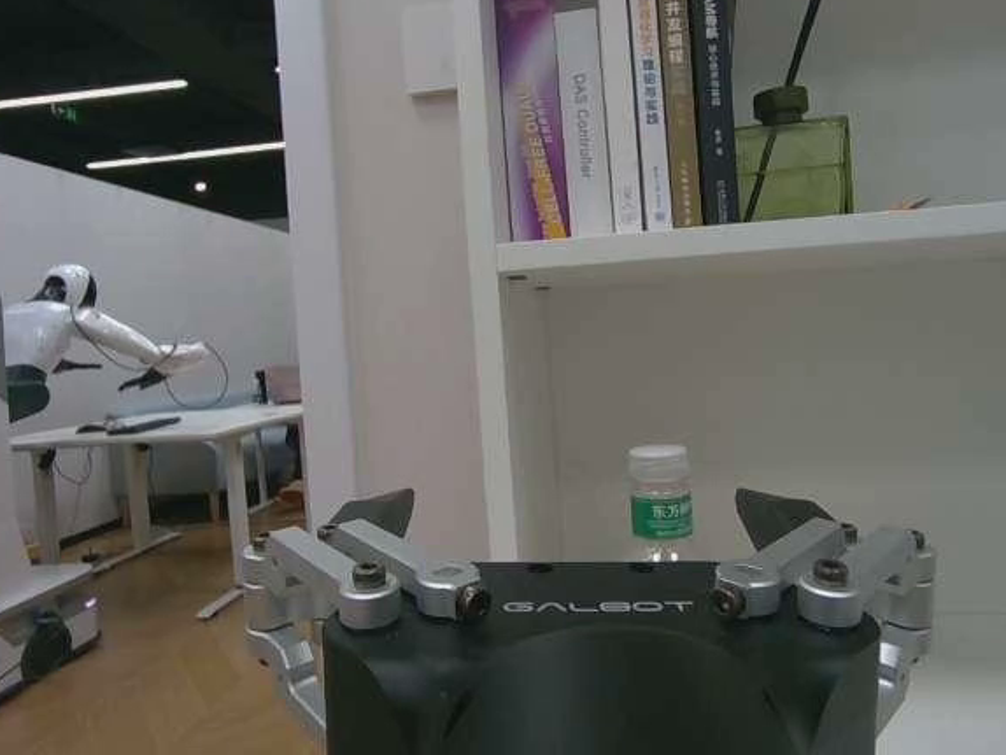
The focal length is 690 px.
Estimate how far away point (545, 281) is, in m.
0.541
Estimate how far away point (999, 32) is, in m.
0.615
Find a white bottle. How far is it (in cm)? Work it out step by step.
Location: (661, 505)
Endpoints: (629, 504), (690, 502)
Size in pixels = √((690 − 629)² + (504 − 502)²) = 61 px
Actual size ≈ 4.0 cm
Distance = focal length × actual size ÷ size in pixels = 690 × 4.0 ÷ 61 = 45.2 cm
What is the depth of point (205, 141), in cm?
644.4
